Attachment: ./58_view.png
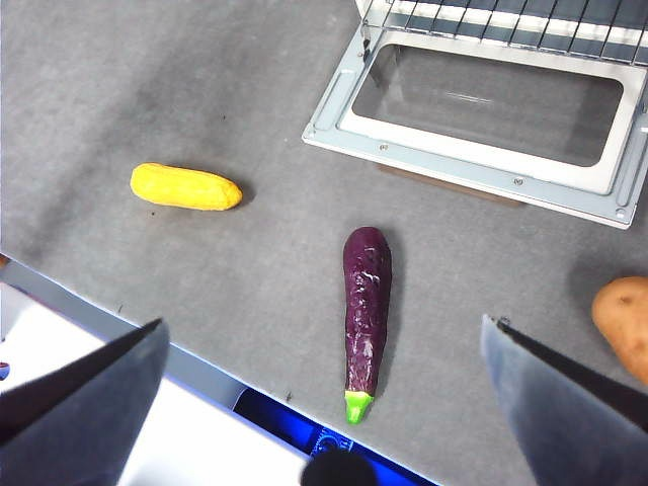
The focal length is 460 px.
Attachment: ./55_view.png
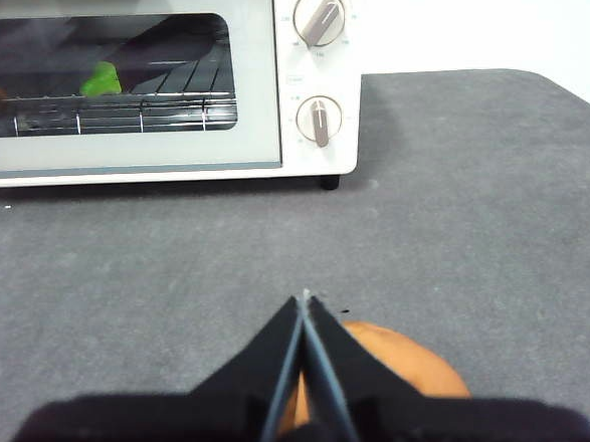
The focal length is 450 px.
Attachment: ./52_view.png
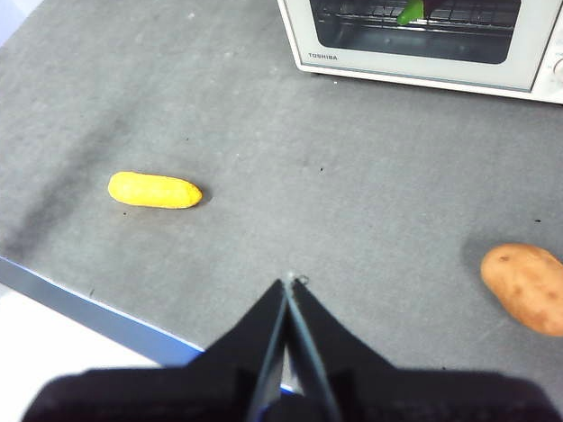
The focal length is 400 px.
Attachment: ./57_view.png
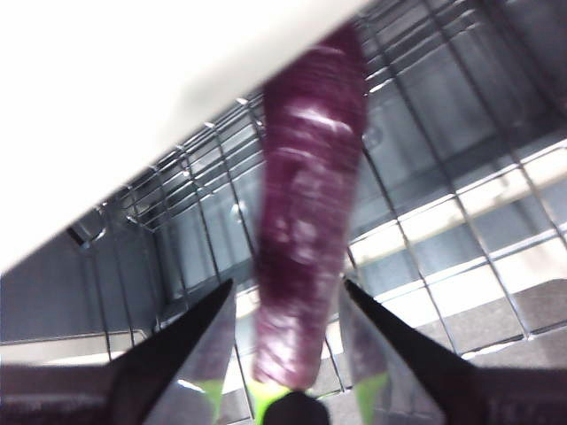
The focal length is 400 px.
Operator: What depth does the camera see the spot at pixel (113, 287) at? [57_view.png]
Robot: around 25 cm
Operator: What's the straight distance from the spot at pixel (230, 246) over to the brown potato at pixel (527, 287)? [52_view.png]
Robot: around 32 cm
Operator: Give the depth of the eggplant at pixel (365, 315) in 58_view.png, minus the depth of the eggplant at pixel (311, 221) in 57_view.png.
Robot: 25 cm
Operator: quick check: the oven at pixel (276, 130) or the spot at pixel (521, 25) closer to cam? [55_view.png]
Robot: the oven at pixel (276, 130)
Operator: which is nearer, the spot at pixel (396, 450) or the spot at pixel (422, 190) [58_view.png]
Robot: the spot at pixel (396, 450)
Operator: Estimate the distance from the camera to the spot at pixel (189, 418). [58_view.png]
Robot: around 45 cm
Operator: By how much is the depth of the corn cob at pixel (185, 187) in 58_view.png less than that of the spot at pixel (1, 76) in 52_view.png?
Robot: 32 cm
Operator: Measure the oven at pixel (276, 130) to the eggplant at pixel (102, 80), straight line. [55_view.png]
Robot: around 14 cm
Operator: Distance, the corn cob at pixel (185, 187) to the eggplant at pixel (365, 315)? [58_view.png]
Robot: around 24 cm
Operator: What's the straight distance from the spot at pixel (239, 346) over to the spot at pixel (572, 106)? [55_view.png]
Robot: around 56 cm
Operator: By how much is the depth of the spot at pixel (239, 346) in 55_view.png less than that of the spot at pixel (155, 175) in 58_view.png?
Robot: 22 cm
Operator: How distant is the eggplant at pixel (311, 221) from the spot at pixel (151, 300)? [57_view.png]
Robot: around 18 cm
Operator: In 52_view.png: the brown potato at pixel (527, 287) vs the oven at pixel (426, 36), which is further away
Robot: the oven
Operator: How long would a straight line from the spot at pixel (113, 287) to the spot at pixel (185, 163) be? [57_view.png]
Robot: around 10 cm
